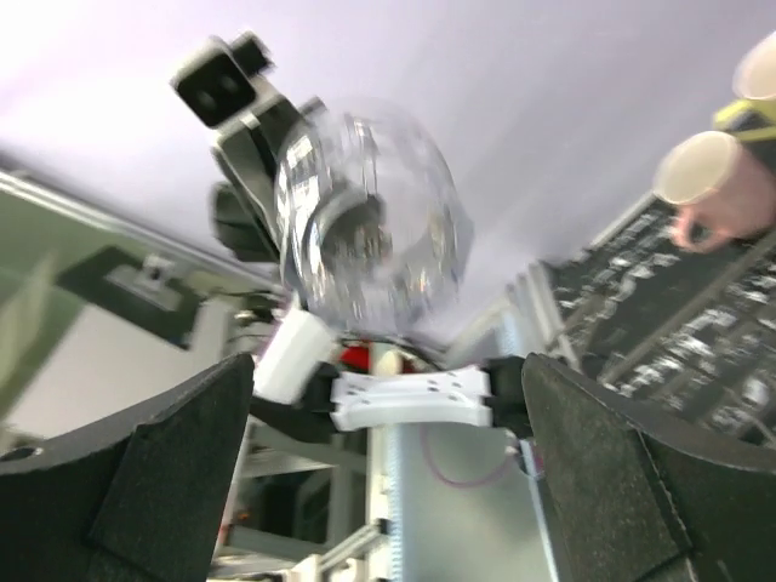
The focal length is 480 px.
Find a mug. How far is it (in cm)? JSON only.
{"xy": [720, 188], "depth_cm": 47.0}
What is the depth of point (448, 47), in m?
0.61
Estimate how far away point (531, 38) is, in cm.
60.1
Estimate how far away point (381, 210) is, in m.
0.15
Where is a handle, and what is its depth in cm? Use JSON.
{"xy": [685, 218], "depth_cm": 49.8}
